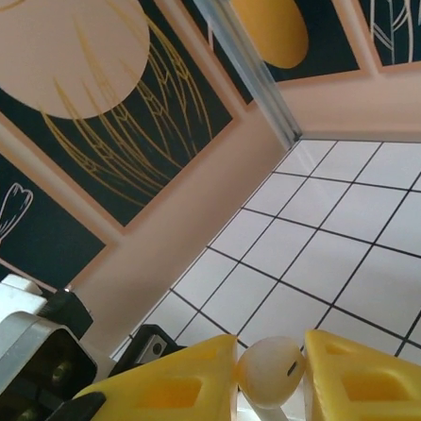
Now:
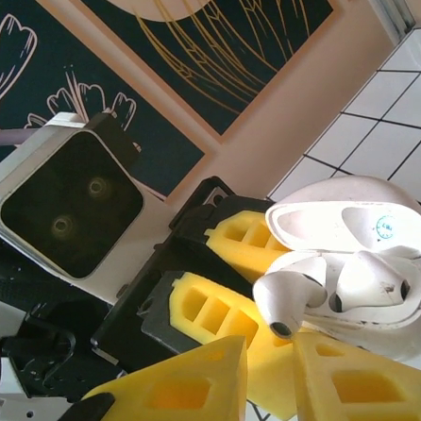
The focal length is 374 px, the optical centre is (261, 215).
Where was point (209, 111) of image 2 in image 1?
[112, 204]
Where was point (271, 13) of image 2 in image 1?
[177, 118]
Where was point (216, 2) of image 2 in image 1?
[125, 105]
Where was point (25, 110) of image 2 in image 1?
out of view
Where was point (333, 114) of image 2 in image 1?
[234, 209]
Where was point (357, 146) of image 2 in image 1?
[256, 241]
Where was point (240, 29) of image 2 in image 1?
[147, 130]
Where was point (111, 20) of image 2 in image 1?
[14, 114]
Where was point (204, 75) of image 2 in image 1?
[109, 170]
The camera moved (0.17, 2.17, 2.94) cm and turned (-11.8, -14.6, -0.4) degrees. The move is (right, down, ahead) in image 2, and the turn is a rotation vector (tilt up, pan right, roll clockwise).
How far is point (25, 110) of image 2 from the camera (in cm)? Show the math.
Match in image 1: out of view, so can't triangulate
Estimated depth ≈ 54.2 cm
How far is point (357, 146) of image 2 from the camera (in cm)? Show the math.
Match in image 1: (256, 241)
Lens distortion: small
With the camera's turn undone = (256, 241) rotated by (11.8, 14.6, 0.4) degrees = (354, 163)
Disparity in y = 163 - 146 = 17 px
Pixels from centre = 163 - 215 = -52 px
Depth = (focal length × move down - pixels from centre × move ahead) / disparity = (374 × 2.17 - (-52) × 2.94) / 17 = (811.58 - (-152.88)) / 17 = 964.46 / 17 = 56.7 cm
